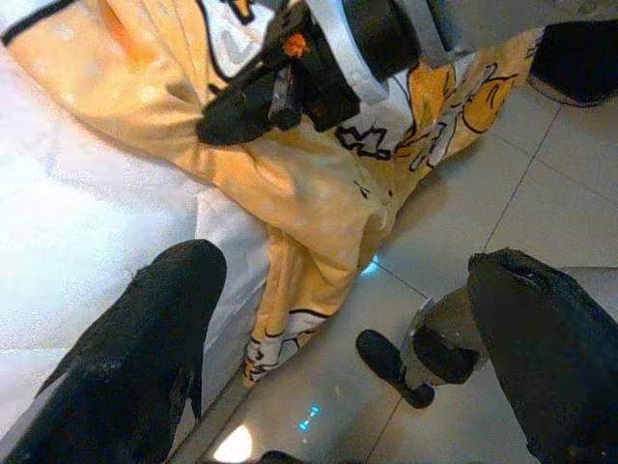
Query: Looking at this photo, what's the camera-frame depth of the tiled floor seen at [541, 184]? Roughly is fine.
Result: That's 105cm.
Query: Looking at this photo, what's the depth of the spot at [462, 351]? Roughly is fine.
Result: That's 48cm.
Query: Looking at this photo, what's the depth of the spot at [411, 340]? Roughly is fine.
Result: That's 52cm.
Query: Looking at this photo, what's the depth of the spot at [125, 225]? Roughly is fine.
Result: That's 25cm.
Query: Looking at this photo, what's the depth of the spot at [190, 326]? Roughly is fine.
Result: That's 8cm.
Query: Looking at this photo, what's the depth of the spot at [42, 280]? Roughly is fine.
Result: That's 23cm.
